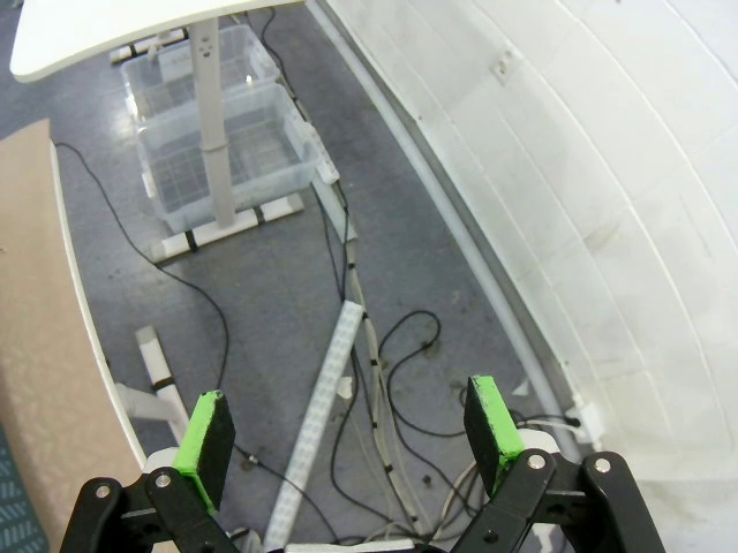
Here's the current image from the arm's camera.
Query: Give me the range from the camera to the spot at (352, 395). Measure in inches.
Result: 47 inches.
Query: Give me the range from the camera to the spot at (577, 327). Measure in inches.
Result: 45 inches.
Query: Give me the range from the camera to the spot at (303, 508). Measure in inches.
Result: 42 inches.
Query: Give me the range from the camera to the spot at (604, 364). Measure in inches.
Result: 42 inches.
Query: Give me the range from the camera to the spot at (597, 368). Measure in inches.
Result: 43 inches.
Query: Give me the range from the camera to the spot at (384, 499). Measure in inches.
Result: 44 inches.
